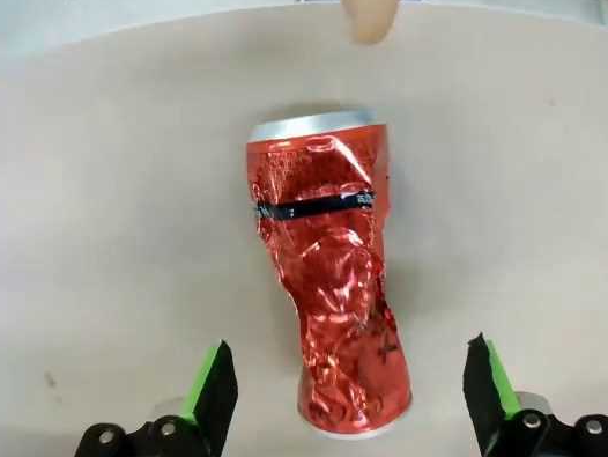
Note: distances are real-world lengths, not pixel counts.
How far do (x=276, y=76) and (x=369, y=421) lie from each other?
146mm

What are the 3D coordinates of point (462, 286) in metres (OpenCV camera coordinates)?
(0.078, 0.028, 0.195)

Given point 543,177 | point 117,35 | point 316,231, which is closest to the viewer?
point 316,231

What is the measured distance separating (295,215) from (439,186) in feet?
0.27

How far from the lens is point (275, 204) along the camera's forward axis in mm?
136

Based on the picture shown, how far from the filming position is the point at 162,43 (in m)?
0.17

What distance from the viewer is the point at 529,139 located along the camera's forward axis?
0.18 meters

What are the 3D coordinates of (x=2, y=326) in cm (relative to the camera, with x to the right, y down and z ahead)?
(-16.9, 5.3, 18.7)

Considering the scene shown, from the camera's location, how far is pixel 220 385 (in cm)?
12.0

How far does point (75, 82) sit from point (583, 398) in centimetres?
34.7

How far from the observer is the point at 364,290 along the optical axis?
14.4 centimetres

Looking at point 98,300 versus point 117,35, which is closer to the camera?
point 117,35

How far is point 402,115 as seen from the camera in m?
0.18

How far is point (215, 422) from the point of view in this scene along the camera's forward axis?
0.11m

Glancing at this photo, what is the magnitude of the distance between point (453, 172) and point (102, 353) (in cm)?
19.6

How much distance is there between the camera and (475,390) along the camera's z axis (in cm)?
11.8

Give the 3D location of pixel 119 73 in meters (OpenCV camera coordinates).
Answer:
(-0.083, -0.070, 0.167)

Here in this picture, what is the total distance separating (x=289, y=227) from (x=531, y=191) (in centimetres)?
13.0

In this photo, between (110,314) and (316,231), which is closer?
(316,231)

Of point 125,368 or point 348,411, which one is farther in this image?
point 125,368

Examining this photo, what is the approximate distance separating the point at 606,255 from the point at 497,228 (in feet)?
0.27

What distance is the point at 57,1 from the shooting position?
0.91m

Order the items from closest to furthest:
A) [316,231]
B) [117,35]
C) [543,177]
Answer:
1. [316,231]
2. [117,35]
3. [543,177]
